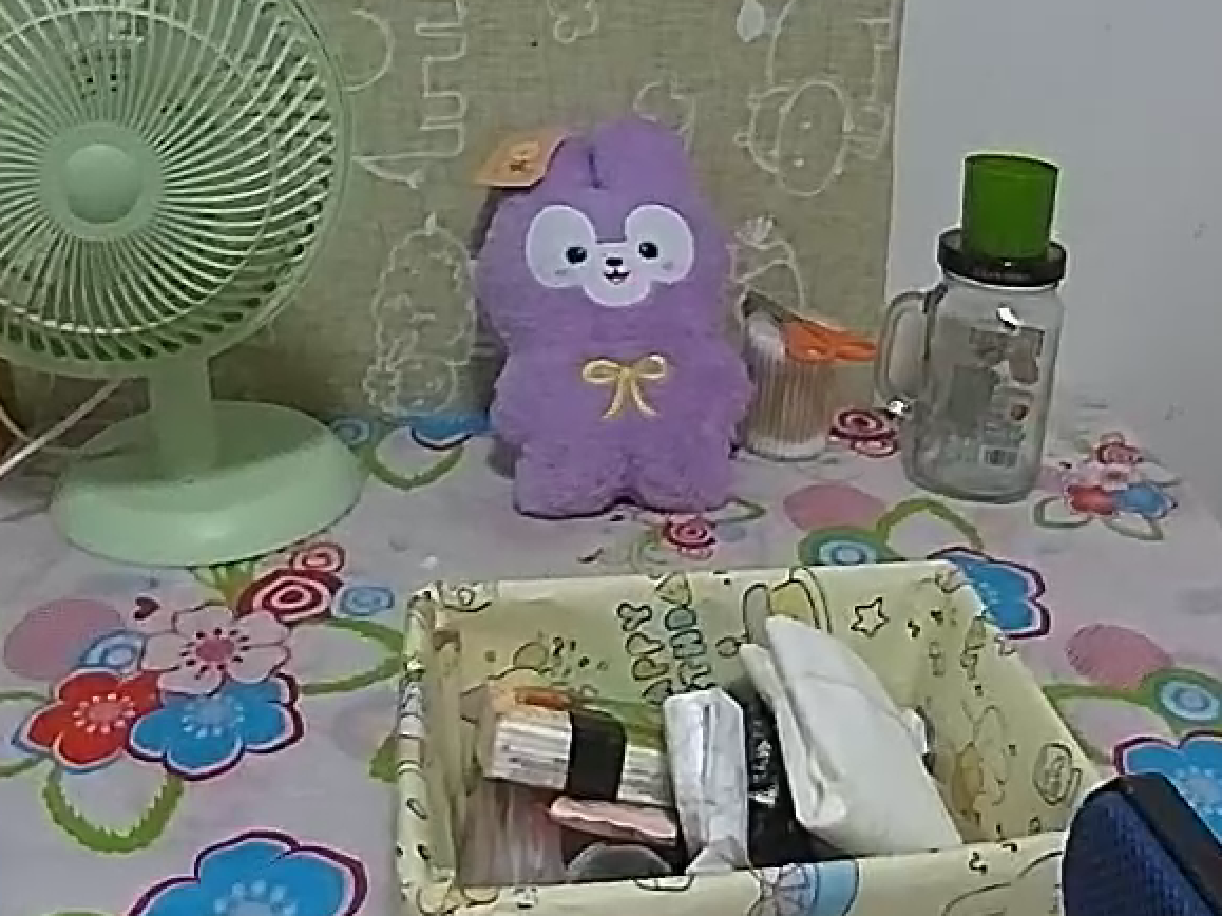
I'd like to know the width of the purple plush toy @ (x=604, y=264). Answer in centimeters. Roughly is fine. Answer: It measures about 12 centimeters.
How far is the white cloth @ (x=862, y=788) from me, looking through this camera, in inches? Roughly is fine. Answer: The camera is 14 inches from the white cloth @ (x=862, y=788).
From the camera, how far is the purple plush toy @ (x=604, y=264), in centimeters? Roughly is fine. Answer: That's 69 centimeters.
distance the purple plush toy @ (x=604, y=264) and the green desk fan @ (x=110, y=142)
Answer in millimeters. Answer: It's about 278 millimeters.
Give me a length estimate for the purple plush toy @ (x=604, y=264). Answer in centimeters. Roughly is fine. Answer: Maybe 21 centimeters.
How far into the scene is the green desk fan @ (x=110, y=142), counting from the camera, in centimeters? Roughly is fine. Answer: The green desk fan @ (x=110, y=142) sits about 52 centimeters away.
